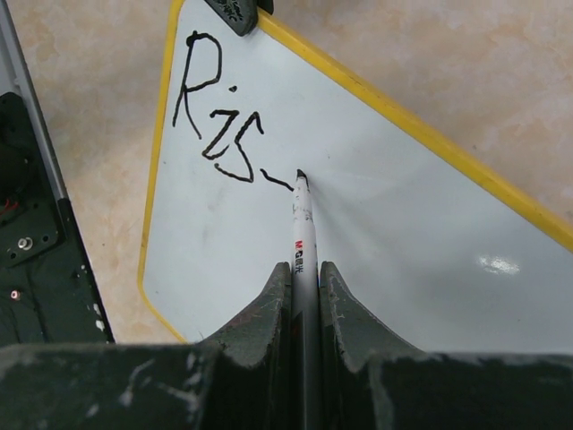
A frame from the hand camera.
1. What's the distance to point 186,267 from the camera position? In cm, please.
The camera is 28.7 cm from point 186,267.
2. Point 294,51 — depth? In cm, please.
The camera is 15.9 cm from point 294,51.
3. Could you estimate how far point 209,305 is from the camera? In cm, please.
Looks like 28.7 cm.
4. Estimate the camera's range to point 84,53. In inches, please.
Maybe 18.7 in.
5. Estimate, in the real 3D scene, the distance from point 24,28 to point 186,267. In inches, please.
It's about 16.8 in.
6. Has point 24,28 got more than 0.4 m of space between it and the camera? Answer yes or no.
Yes.
